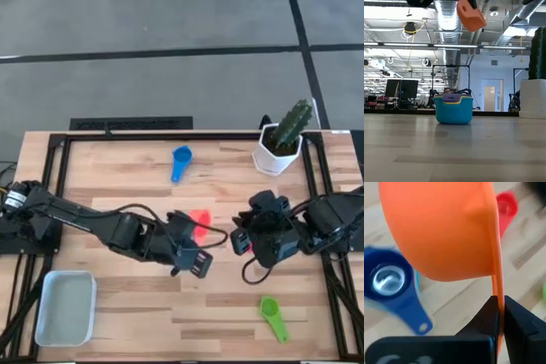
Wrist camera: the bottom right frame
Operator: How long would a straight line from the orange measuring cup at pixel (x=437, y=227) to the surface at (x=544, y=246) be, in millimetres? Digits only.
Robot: 391
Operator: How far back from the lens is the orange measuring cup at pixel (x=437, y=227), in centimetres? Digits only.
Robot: 8.6
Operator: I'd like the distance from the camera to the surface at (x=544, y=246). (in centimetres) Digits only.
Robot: 39.1
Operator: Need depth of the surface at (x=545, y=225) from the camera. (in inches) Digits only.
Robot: 16.0
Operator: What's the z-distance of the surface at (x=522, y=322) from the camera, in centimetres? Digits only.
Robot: 6.4
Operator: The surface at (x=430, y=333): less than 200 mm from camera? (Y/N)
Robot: N
